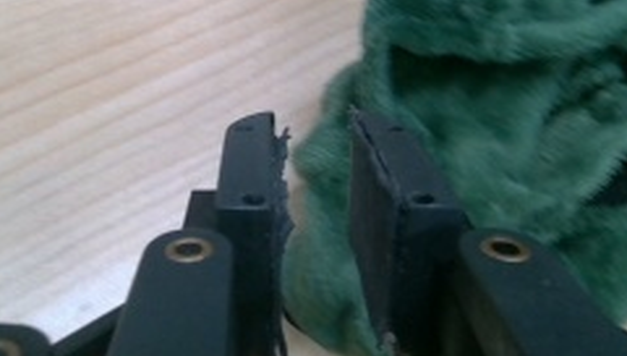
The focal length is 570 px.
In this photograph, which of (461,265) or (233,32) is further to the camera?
(233,32)

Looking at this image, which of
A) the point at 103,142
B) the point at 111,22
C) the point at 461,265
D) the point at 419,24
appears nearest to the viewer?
the point at 461,265

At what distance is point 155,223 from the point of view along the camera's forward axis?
185mm

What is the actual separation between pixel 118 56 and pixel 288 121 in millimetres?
70

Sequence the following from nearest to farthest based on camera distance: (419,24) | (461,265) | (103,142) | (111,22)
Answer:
1. (461,265)
2. (419,24)
3. (103,142)
4. (111,22)

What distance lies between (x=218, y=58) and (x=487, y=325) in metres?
0.176

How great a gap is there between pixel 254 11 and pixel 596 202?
0.145 meters

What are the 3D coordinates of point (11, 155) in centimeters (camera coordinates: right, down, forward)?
(-10.1, -0.7, 18.1)

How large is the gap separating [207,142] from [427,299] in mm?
137

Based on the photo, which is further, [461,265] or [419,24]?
[419,24]

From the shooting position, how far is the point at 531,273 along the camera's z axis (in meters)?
0.068

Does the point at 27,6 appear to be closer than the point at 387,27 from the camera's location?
No

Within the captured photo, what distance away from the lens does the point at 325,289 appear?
0.535 feet

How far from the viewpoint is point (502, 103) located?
17.1 centimetres

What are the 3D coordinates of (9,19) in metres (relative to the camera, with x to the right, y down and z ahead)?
(-0.117, -0.060, 0.203)

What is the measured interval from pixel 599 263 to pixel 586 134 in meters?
0.039

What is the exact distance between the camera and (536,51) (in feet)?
0.529

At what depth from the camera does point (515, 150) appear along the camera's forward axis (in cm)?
17.3

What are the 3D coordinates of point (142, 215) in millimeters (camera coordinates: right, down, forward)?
(-57, 12, 185)

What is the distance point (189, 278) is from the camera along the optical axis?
0.217 feet

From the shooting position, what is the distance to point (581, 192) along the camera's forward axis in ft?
0.565

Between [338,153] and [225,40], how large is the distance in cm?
7.8

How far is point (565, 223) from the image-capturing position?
0.581 ft
